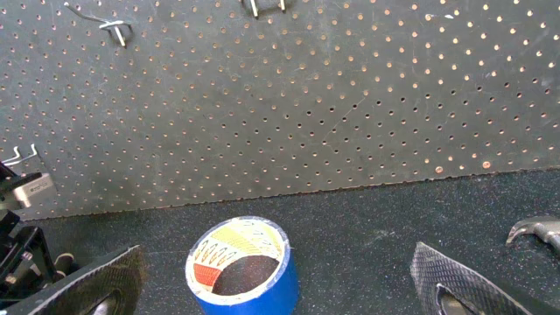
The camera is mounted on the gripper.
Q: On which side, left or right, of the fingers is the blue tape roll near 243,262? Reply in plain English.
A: left
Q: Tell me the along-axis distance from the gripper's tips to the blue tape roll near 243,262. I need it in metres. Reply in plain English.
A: The blue tape roll near 243,262: 0.134 m.
